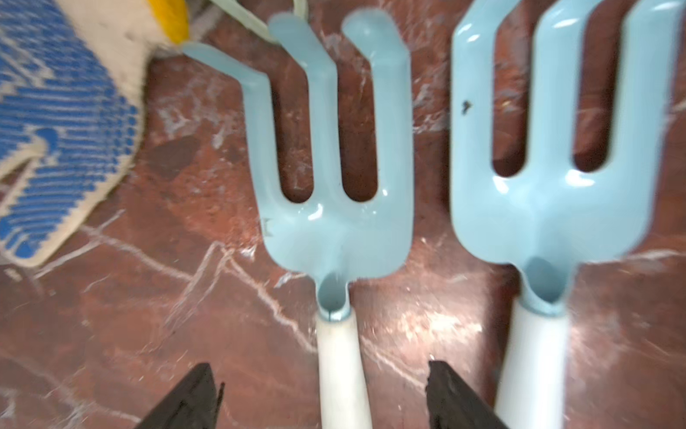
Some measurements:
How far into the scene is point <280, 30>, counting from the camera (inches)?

roughly 3.8 inches

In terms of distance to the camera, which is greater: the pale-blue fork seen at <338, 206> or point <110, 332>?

point <110, 332>

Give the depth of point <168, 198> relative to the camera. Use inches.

roughly 5.0 inches

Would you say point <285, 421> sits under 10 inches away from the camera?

yes

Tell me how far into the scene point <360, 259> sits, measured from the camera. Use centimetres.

roughly 11.7 centimetres

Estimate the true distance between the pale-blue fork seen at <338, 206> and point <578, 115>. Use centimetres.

roughly 8.9 centimetres

